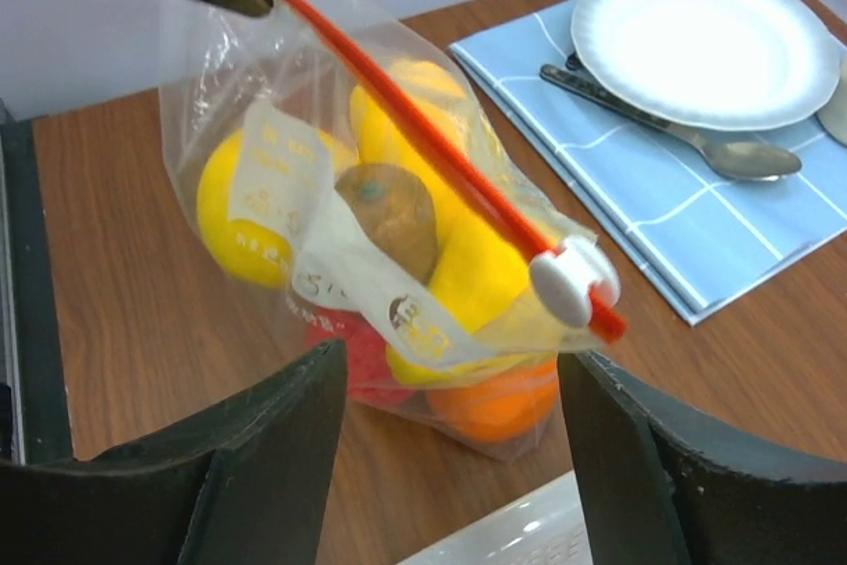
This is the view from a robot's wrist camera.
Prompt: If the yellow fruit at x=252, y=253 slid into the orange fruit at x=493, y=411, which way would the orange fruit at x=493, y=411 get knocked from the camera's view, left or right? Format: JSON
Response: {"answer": "right"}

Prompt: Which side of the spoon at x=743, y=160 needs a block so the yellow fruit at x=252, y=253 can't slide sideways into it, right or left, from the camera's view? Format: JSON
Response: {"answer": "left"}

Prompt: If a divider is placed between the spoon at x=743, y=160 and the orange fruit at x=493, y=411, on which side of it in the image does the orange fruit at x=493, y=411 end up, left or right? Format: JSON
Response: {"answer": "left"}

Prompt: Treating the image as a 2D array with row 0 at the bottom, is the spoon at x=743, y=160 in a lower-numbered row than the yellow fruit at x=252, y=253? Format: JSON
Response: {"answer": "no"}

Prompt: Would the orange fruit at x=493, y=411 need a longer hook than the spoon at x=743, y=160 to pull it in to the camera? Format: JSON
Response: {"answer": "no"}

